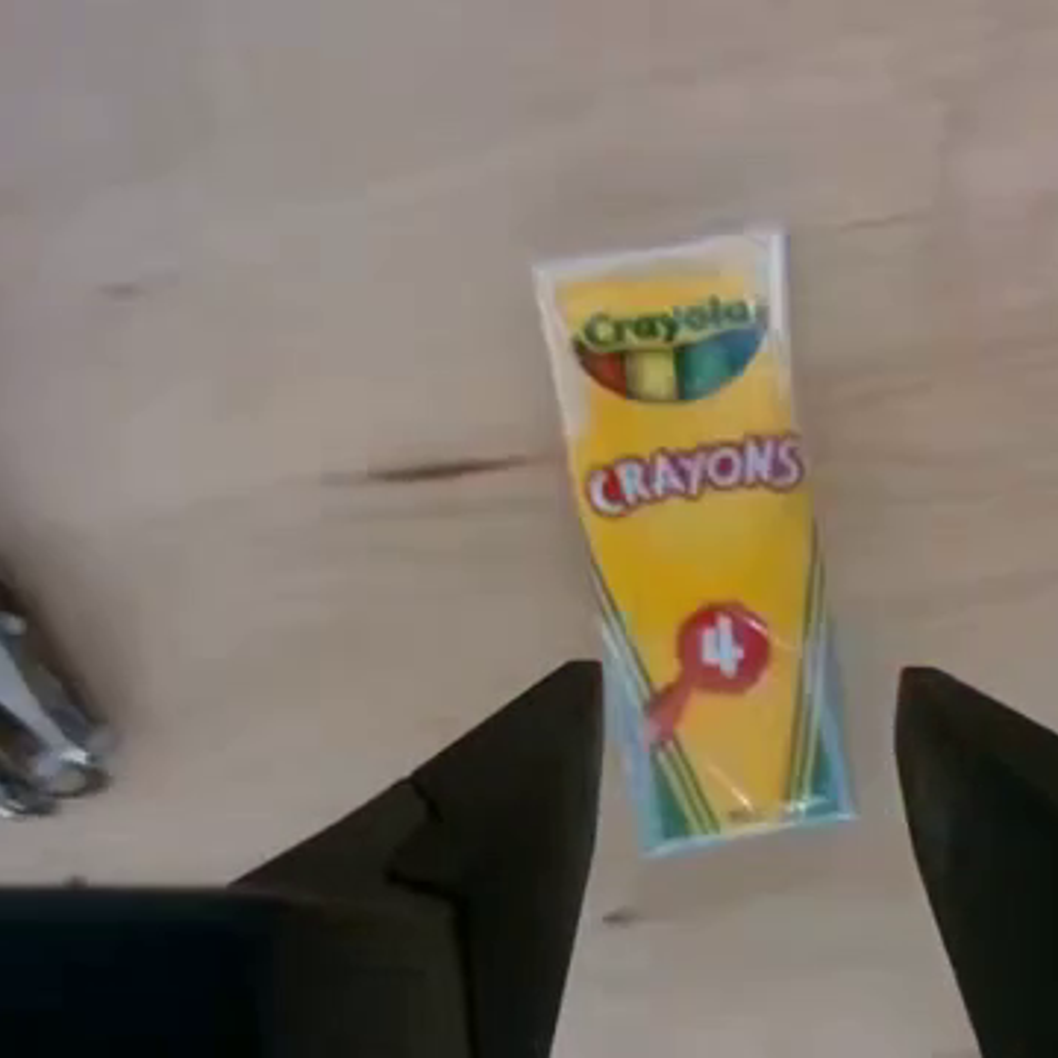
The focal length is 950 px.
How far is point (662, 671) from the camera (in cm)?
14.9
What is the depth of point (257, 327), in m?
0.15
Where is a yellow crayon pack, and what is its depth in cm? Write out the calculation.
Pixel: (695, 545)
Edge pixels: (657, 248), (755, 834)
Size in the image = √((755 − 657)² + (834 − 248)²) = 594 px
Actual size ≈ 9.4 cm
Distance = focal length × actual size ÷ size in the image = 950 × 9.4 ÷ 594 = 15.0 cm
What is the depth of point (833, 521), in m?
0.17
